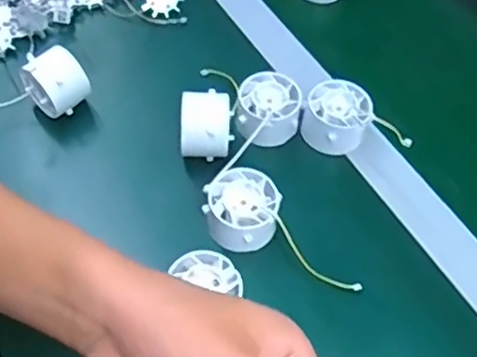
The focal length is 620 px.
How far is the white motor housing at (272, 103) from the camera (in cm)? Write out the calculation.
Edges: (268, 71), (268, 147)
Physical size ~ 6.2 cm
Apparent size = 147 - 71 = 76 px
Depth = focal length * physical size / apparent size = 620 * 6.2 / 76 = 50.6 cm
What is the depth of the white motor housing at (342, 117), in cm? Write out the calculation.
Edges: (335, 78), (335, 156)
Physical size ~ 6.2 cm
Apparent size = 156 - 78 = 78 px
Depth = focal length * physical size / apparent size = 620 * 6.2 / 78 = 49.3 cm
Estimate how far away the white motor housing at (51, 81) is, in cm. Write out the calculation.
Edges: (30, 57), (70, 114)
Physical size ~ 5.7 cm
Apparent size = sqrt((70 - 30)**2 + (114 - 57)**2) = 70 px
Depth = focal length * physical size / apparent size = 620 * 5.7 / 70 = 50.5 cm
